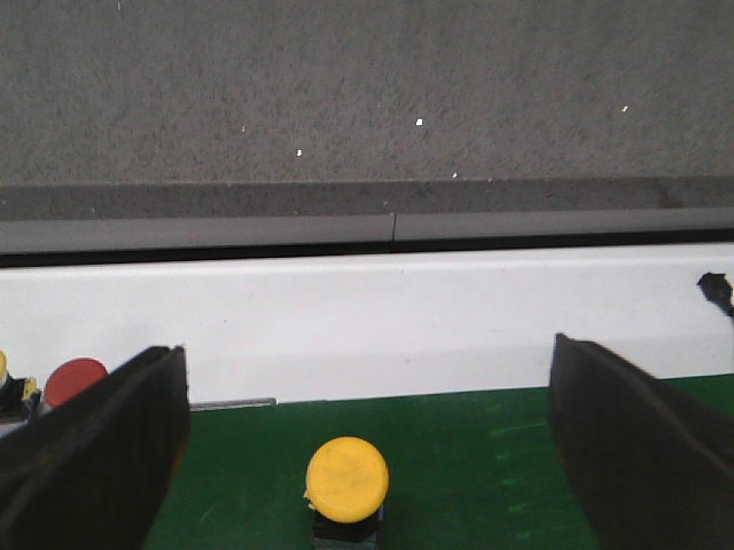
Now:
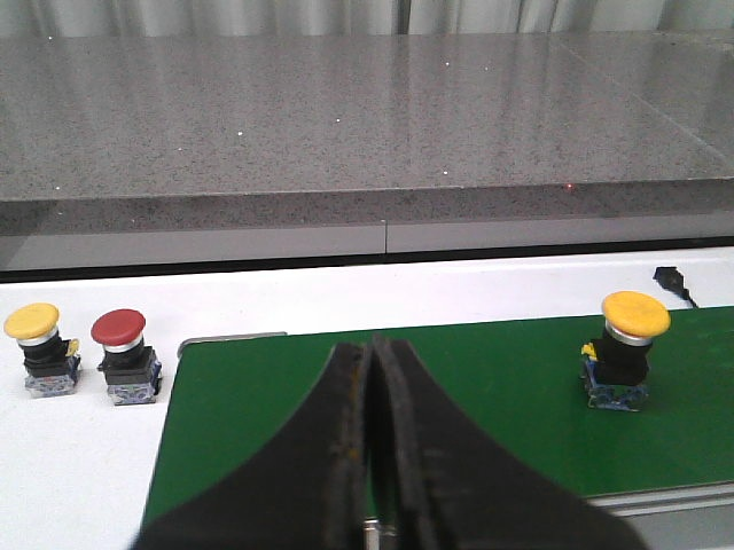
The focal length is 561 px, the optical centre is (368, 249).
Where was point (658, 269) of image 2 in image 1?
[705, 276]
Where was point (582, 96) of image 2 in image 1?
[639, 28]
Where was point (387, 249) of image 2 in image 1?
[394, 237]
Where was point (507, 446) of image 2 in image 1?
out of view
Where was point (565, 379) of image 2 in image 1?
hidden
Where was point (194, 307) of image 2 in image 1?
[172, 312]
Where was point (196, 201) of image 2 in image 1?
[167, 191]
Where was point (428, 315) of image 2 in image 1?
[439, 331]
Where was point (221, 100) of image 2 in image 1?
[198, 21]
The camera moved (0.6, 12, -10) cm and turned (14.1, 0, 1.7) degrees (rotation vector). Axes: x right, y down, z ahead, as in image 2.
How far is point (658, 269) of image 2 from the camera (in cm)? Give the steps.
In image 1: (705, 276)
Lens distortion: small
Without the rotation = (705, 276) rotated by (-14.1, 0, -1.7) degrees = (722, 408)
Shift in y = 408 - 269 = 139 px
Pixels from centre = 408 - 249 = 159 px
Depth = (focal length * move down - pixels from centre * move ahead) / shift = (561 * 12 - 159 * (-10)) / 139 = (6732 - (-1590)) / 139 = 8322 / 139 = 59.9 cm
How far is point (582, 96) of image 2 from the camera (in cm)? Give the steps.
In image 1: (639, 28)
Lens distortion: small
Without the rotation = (639, 28) rotated by (-14.1, 0, -1.7) degrees = (618, 169)
Shift in y = 169 - 96 = 73 px
Pixels from centre = 169 - 249 = -80 px
Depth = (focal length * move down - pixels from centre * move ahead) / shift = (561 * 12 - (-80) * (-10)) / 73 = (6732 - 800) / 73 = 5932 / 73 = 81.3 cm
